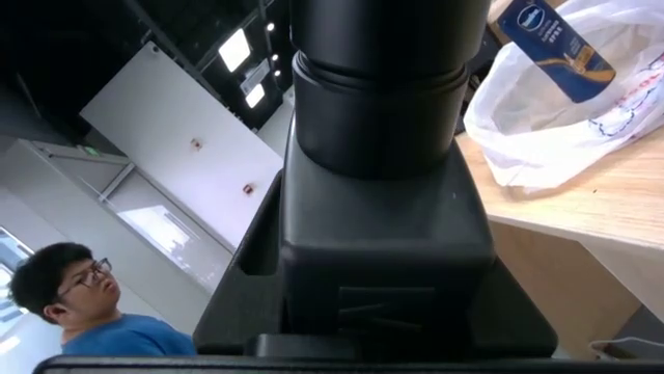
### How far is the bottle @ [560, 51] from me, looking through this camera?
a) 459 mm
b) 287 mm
a)

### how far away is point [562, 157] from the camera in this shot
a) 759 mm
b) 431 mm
b)

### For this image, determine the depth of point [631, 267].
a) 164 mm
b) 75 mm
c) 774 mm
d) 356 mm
d)

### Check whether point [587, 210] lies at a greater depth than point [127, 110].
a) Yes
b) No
b)

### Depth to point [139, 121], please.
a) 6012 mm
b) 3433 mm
b)

